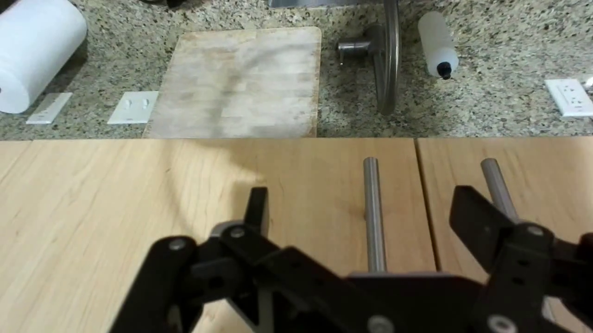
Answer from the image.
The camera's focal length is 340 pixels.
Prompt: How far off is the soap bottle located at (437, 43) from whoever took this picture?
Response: Around 29.3 in.

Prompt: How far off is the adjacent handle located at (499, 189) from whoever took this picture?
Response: Around 9.7 in.

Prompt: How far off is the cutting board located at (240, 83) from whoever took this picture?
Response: Around 31.1 in.

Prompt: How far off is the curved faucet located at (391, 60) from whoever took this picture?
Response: Around 21.4 in.

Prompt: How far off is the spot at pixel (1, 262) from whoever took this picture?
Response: Around 11.1 in.

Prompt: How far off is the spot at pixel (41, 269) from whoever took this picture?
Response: Around 10.8 in.

